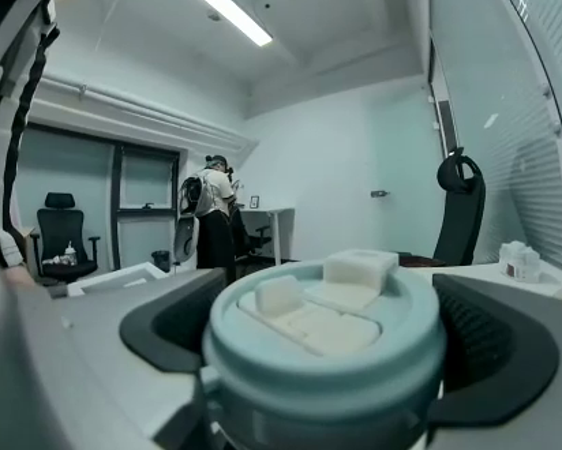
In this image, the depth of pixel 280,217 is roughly 127.6 in.
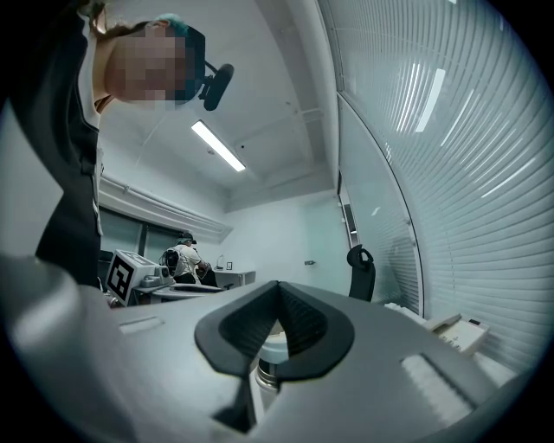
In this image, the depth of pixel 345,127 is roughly 40.9 in.
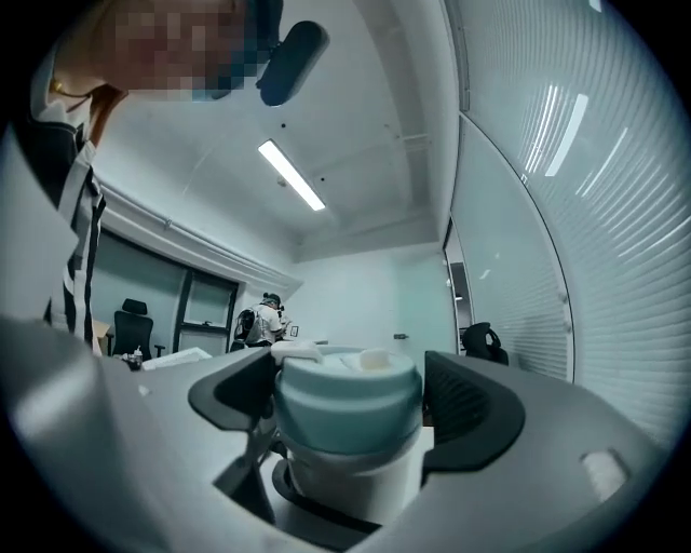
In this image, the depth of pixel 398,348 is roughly 88.5 in.
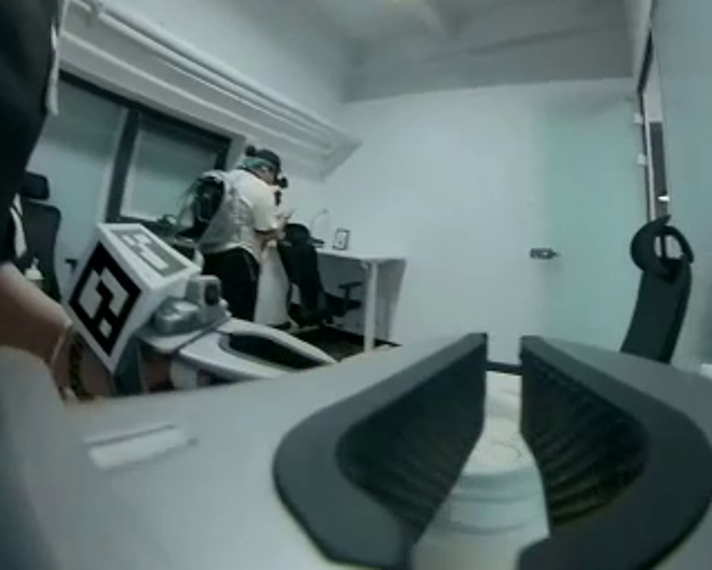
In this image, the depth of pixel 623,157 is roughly 71.1 in.
